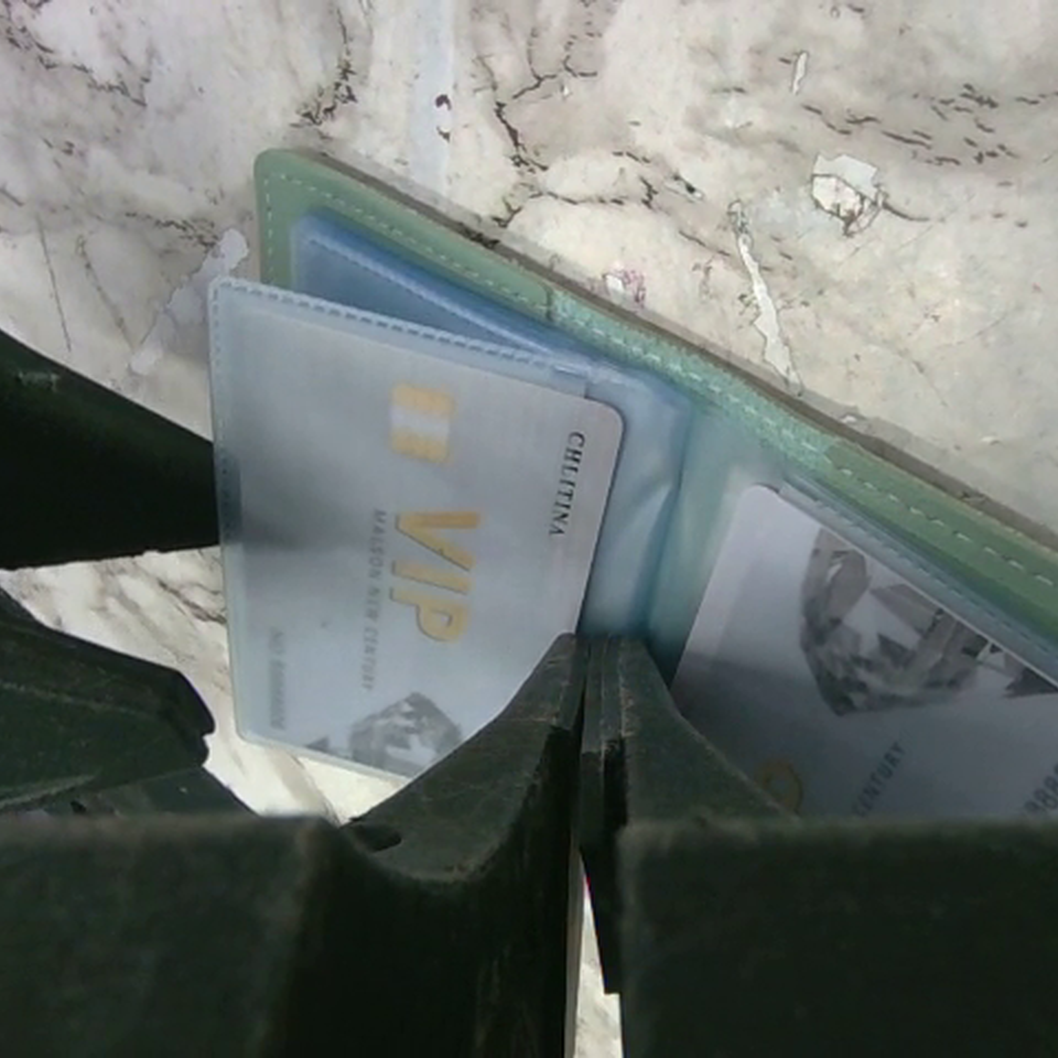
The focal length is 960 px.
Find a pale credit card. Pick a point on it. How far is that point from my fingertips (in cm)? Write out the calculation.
Where the fingertips would meet: at (598, 653), depth ≈ 14.9 cm
Pale credit card: at (417, 472), depth ≈ 13.6 cm
Ahead = object depth - fingertip depth = 13.6 - 14.9 = -1.3 cm
Right of the fingertips ≈ -2.5 cm
Down from the fingertips ≈ -2.7 cm
Straight-line distance = sqrt(ahead^2 + right^2 + down^2) = sqrt((-1.3)^2 + (-2.5)^2 + (-2.7)^2) = 3.9 cm
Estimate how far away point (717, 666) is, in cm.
12.9
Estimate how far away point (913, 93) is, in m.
0.096
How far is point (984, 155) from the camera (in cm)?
9.5
